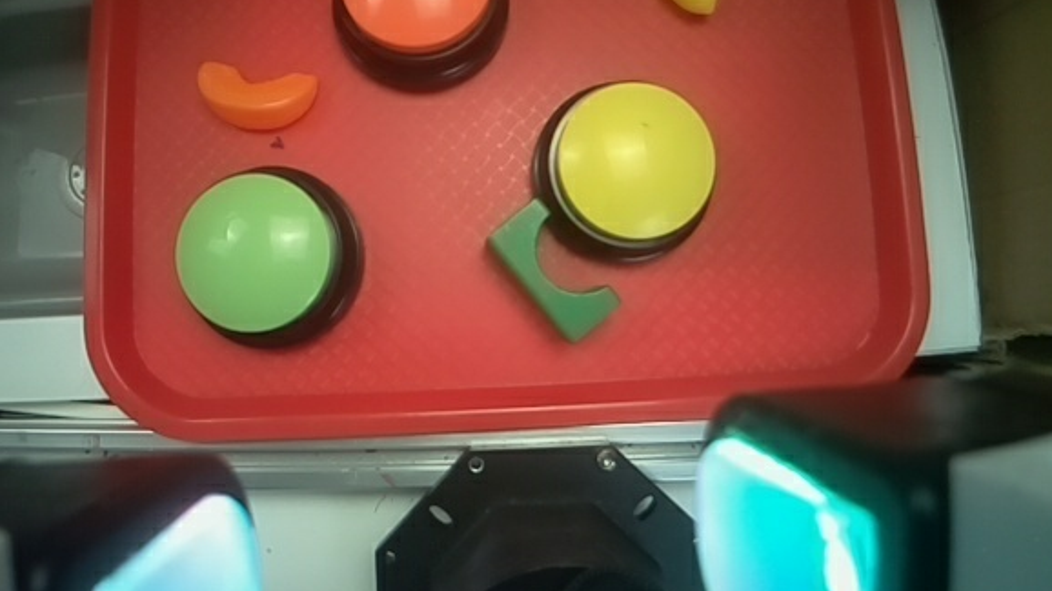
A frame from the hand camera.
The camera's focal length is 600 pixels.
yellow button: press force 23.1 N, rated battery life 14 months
Q1. Would the yellow button near (632, 162) go between two walls 5 cm apart? (Y/N)
A1. N.

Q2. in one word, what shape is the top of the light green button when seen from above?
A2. round

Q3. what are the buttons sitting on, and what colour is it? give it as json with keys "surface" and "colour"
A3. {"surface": "tray", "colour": "red"}

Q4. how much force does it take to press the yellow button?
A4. 23.1 N

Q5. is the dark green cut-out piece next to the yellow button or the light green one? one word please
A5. yellow

